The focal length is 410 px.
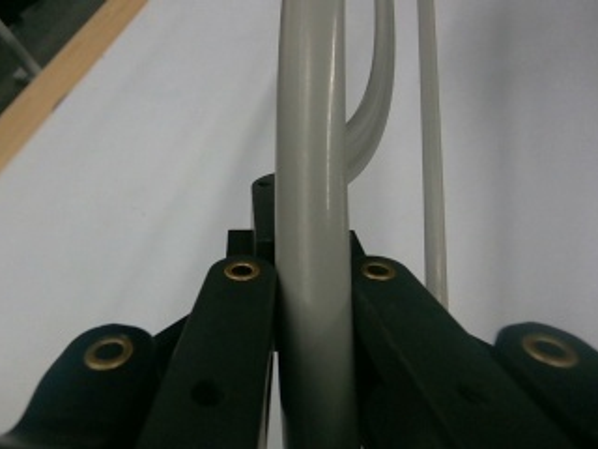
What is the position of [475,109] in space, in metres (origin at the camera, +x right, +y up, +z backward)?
(0.110, 0.072, -0.266)

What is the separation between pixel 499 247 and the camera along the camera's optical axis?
0.214m

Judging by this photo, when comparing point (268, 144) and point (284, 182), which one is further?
point (268, 144)

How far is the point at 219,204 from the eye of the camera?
0.845 feet

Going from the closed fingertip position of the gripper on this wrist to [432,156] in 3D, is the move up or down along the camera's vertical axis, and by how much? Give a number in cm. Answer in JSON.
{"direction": "up", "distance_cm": 4.3}

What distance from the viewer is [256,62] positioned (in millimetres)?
331

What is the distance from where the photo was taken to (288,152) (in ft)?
0.262

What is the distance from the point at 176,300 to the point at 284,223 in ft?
0.546

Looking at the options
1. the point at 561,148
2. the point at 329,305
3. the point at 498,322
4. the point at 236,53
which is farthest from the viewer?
the point at 236,53

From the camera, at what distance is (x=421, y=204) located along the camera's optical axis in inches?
9.25

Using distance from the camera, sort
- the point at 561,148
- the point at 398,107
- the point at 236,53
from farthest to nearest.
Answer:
the point at 236,53
the point at 398,107
the point at 561,148

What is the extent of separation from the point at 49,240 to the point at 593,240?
0.319 metres

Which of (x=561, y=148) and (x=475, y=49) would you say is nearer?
(x=561, y=148)

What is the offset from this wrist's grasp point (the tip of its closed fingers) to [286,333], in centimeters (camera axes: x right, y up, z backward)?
(-0.1, -1.9, 3.5)

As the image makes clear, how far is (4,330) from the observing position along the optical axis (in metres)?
0.232

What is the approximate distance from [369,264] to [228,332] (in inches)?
1.39

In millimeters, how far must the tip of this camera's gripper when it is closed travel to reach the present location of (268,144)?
178

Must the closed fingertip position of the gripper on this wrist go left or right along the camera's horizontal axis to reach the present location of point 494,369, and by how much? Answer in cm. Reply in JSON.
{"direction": "right", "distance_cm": 2.8}

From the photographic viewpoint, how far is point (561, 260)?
0.206 meters

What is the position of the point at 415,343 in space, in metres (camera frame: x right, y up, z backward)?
(0.018, -0.018, -0.063)

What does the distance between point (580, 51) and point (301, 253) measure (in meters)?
0.294

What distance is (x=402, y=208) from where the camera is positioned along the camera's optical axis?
0.772ft

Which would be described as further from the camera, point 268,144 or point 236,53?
point 236,53

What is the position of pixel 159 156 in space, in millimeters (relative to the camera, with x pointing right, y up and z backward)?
(-103, 50, -291)

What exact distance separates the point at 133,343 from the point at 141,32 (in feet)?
1.347

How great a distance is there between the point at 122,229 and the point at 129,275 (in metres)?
0.037

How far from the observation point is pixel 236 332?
0.207 feet
